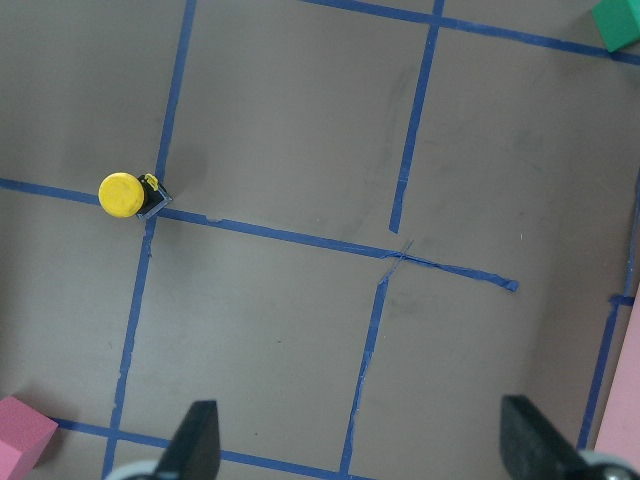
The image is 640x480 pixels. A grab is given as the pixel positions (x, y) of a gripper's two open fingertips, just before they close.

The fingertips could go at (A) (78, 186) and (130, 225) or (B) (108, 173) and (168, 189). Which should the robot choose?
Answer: B

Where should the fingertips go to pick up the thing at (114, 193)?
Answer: [[131, 228], [137, 163]]

